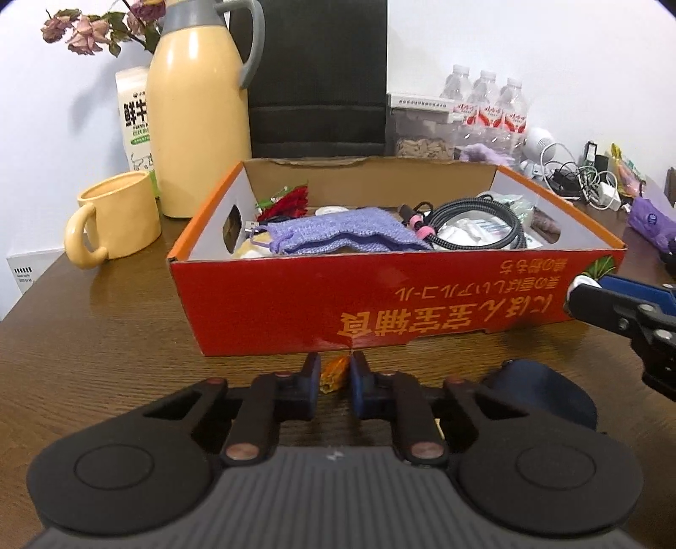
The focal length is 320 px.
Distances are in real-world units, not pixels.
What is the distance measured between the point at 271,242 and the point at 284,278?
0.117ft

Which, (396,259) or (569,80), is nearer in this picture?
(396,259)

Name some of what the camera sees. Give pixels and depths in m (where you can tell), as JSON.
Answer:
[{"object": "red cardboard box", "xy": [393, 304], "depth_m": 0.172}, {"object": "coiled braided cable", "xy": [482, 224]}, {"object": "yellow mug", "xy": [116, 218], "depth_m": 0.272}, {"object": "purple knit pouch", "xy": [338, 239], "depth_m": 0.171}]

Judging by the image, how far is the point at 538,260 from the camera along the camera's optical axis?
0.543 feet

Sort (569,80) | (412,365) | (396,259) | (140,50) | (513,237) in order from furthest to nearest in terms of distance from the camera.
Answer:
(569,80) > (140,50) > (513,237) > (412,365) > (396,259)

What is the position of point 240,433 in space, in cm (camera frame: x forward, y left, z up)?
(6.5, 2.2, -3.5)

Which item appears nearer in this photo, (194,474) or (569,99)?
(194,474)

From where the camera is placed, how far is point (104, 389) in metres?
0.157

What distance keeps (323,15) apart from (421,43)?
220 millimetres

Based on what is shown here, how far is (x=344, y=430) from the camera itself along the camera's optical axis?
0.149 meters

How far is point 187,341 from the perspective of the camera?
0.653 feet

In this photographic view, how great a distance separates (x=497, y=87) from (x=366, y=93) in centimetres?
32.3

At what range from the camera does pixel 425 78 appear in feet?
1.677

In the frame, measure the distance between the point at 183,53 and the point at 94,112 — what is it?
449 millimetres

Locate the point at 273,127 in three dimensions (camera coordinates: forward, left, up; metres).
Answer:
(0.464, 0.102, 0.252)

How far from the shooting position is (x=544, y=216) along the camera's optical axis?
28.0 centimetres

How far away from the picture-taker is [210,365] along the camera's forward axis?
183 millimetres

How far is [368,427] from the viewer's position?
0.494ft
